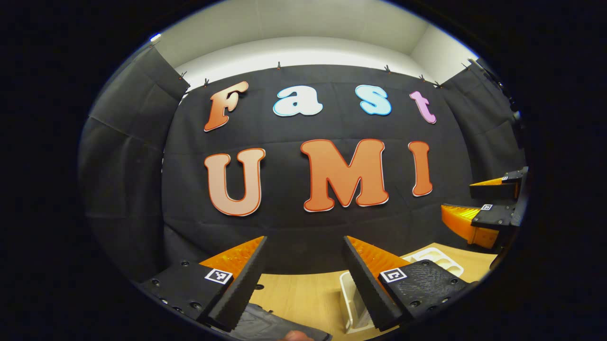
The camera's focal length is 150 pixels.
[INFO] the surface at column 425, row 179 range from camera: 61.3 cm
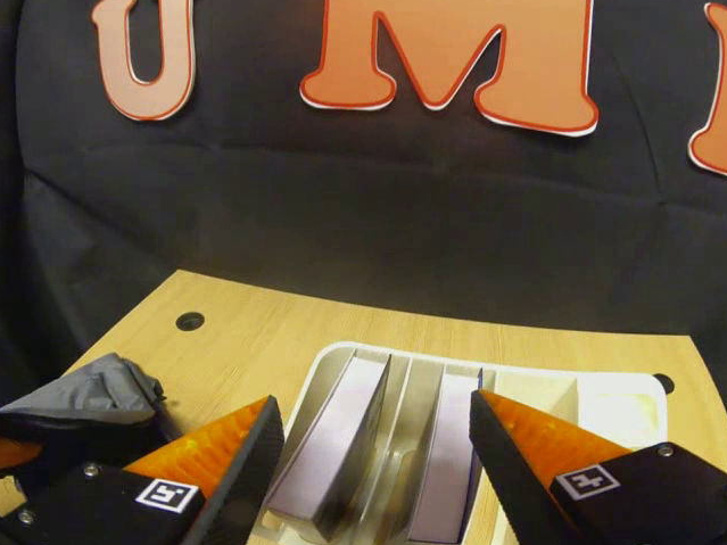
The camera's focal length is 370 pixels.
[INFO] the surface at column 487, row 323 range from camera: 59.7 cm
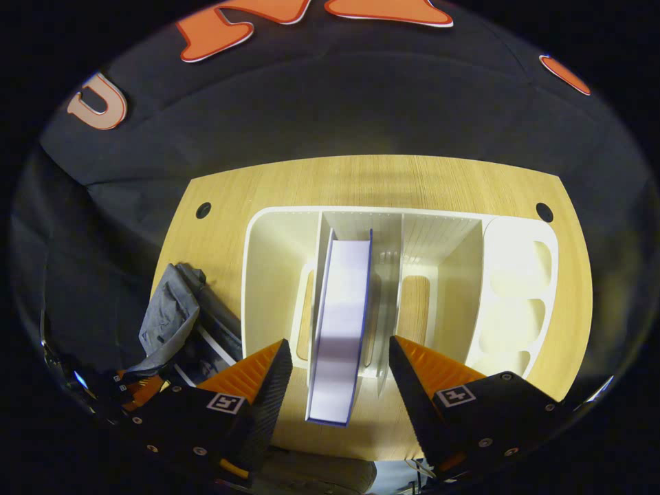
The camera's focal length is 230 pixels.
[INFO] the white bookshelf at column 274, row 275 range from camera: 30.7 cm
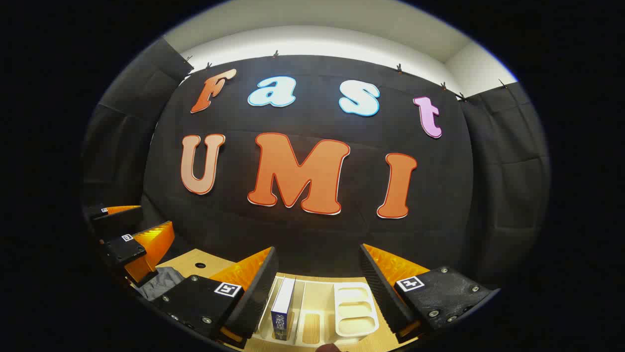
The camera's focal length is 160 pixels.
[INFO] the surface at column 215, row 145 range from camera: 57.1 cm
